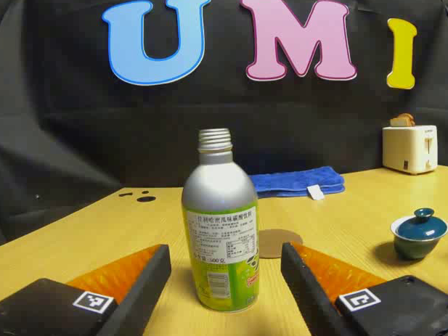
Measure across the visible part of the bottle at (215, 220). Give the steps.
True size ~ 5.9 cm
Opposite edges: (184, 222), (257, 219)
Apparent size = sqrt((257 - 184)**2 + (222 - 219)**2) = 73 px
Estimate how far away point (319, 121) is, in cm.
66.8
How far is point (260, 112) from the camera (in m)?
0.653
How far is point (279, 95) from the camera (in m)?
0.644
